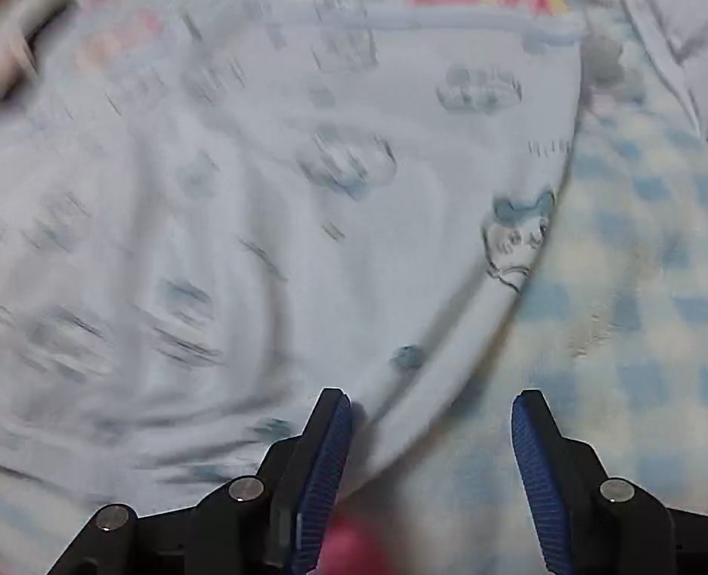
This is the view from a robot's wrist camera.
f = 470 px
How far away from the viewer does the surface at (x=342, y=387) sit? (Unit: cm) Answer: About 14.0 centimeters.
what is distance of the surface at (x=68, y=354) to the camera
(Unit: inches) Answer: The depth is 7.0 inches.
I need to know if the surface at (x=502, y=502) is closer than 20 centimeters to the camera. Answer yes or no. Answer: Yes
